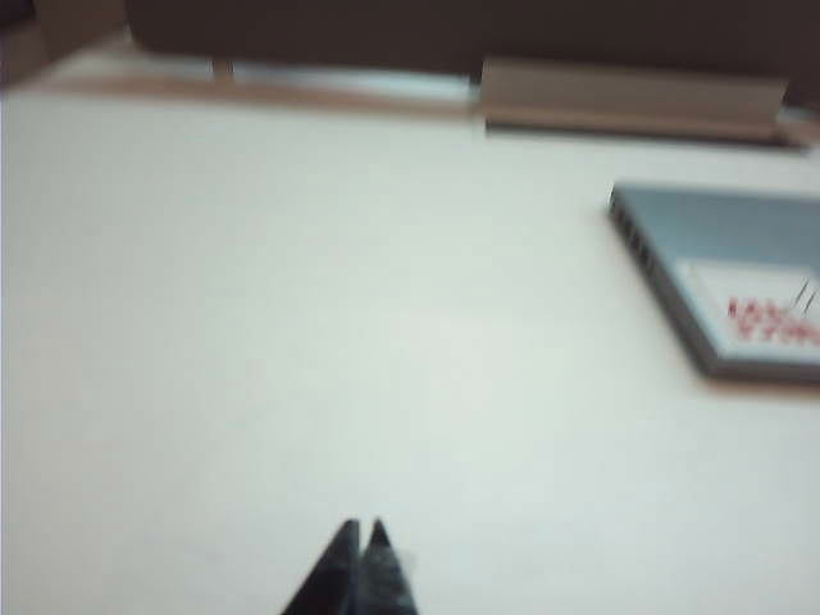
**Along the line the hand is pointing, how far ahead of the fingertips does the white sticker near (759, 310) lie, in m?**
roughly 0.241m

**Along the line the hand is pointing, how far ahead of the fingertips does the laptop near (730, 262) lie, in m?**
roughly 0.298m

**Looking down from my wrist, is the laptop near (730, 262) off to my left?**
no

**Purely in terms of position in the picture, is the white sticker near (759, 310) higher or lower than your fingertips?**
higher

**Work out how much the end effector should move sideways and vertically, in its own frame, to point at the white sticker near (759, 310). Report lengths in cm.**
right by 20.8cm and down by 9.0cm

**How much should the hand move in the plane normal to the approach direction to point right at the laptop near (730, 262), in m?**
right by 0.215m and down by 0.084m

